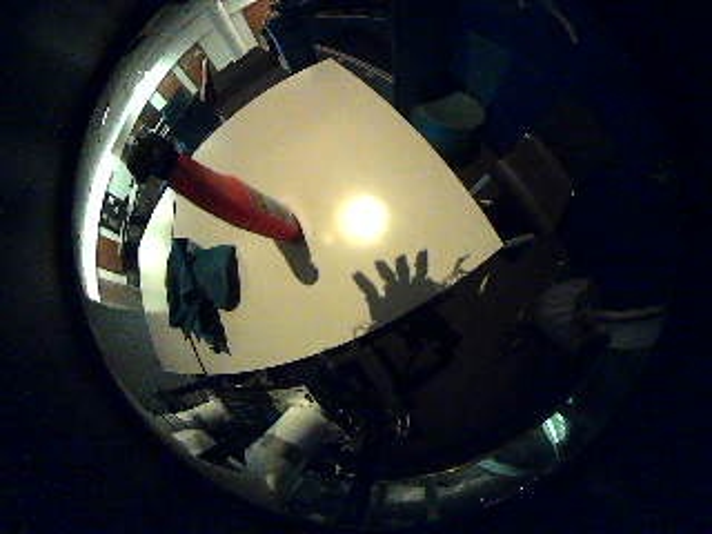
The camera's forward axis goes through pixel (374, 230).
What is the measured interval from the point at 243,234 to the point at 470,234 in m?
0.450

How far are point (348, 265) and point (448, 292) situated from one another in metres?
1.003

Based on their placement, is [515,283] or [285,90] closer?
[285,90]

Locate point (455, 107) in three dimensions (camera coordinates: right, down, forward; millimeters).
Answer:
(496, -754, 879)

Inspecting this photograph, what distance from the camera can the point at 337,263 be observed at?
267 mm

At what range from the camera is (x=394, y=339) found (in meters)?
0.994

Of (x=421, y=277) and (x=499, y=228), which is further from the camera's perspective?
(x=499, y=228)

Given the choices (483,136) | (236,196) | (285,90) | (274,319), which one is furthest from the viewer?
(483,136)

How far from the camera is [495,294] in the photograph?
39.50 inches

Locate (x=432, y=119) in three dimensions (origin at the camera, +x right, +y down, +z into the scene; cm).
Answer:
(31.4, -61.0, 83.9)

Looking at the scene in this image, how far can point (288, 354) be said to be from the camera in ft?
0.752

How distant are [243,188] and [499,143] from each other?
1.548 meters

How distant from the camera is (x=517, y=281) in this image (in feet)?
3.294

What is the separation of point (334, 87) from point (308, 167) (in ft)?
0.981

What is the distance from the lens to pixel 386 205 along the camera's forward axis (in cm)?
28.6

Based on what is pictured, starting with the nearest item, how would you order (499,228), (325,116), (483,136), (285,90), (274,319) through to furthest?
1. (274,319)
2. (325,116)
3. (285,90)
4. (499,228)
5. (483,136)

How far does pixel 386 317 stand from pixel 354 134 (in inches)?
14.17

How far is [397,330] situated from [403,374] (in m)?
0.340

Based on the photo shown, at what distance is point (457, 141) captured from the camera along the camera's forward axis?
89.9 centimetres

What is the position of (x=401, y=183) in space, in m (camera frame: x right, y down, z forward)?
(0.042, -0.074, 0.294)

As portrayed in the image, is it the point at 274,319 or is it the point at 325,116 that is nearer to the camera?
the point at 274,319

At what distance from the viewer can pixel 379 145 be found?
32.1 cm

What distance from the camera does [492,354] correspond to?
2.894 feet
